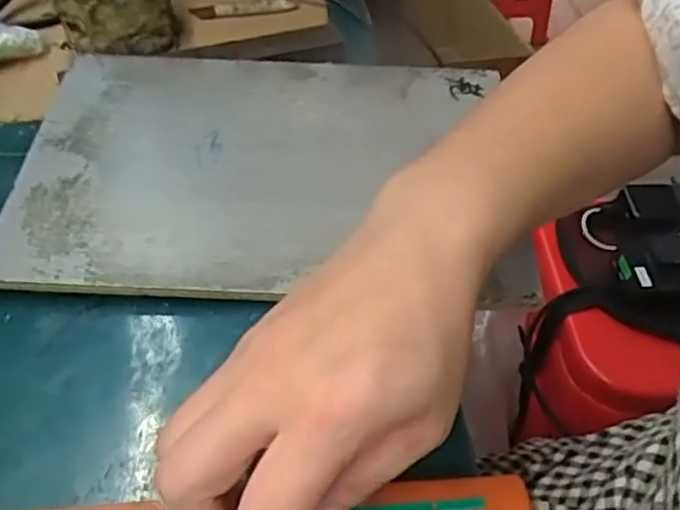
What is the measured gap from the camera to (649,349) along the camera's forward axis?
0.655m

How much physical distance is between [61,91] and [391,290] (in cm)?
33.0

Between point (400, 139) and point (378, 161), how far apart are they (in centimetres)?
2.7

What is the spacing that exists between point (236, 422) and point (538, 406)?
578mm

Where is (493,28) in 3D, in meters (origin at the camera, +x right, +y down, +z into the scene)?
(0.340, -0.501, 1.434)

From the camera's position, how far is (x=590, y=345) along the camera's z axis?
667 millimetres

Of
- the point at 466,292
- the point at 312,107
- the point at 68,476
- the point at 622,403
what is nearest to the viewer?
the point at 466,292

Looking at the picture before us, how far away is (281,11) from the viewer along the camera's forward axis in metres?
0.545

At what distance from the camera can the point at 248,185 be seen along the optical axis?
384mm

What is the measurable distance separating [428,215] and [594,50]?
0.514ft

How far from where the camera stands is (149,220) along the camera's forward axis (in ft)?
1.192

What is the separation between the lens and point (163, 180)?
1.253 feet

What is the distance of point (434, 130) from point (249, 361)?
0.248 metres

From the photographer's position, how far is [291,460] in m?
0.202

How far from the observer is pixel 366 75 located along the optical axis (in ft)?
1.499

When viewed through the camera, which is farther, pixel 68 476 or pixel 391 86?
pixel 391 86

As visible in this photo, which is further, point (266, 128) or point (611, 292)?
point (611, 292)

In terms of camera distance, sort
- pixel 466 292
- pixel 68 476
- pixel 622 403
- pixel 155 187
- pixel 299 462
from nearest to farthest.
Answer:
pixel 299 462 < pixel 466 292 < pixel 68 476 < pixel 155 187 < pixel 622 403

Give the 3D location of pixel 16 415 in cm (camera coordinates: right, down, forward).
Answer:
(-15.0, 7.4, 29.7)

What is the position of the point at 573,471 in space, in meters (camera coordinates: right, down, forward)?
(0.130, 0.121, 0.363)

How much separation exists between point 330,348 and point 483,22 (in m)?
1.354

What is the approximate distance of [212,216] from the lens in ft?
1.197

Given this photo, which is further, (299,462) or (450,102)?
(450,102)
